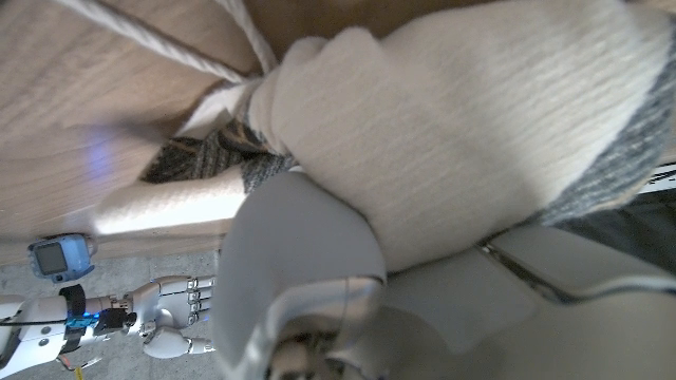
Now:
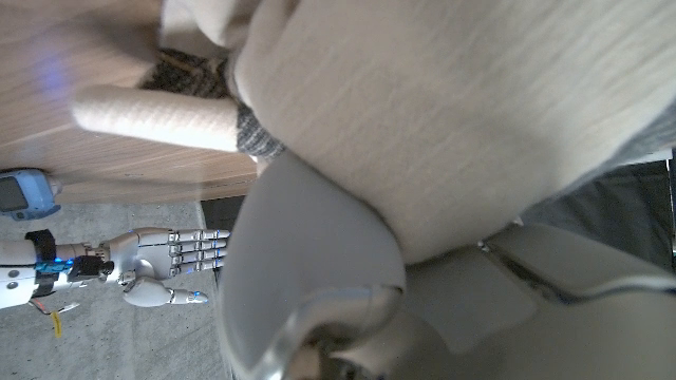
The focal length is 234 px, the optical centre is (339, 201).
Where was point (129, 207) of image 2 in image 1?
[152, 259]
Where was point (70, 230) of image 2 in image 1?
[96, 286]
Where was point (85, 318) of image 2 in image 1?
[102, 377]
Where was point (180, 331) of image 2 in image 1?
out of view
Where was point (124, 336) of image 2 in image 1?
out of view
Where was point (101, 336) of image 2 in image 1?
out of view
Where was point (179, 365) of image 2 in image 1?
out of view
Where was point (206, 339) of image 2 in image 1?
out of view
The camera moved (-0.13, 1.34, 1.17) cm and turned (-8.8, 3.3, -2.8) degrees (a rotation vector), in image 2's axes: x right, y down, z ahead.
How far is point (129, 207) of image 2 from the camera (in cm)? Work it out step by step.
Same point in image 1: (152, 259)
Lens distortion: small
With the camera's turn undone = (152, 259) rotated by (8.8, -3.3, 2.8) degrees = (132, 214)
Disparity in y = 214 - 207 = 7 px, too small to triangulate
Depth ~ 88.4 cm
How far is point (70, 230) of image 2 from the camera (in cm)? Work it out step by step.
Same point in image 1: (96, 286)
Lens distortion: small
With the camera's turn undone = (96, 286) rotated by (8.8, -3.3, 2.8) degrees = (74, 239)
Disparity in y = 239 - 230 = 9 px, too small to triangulate
Depth ~ 72.6 cm
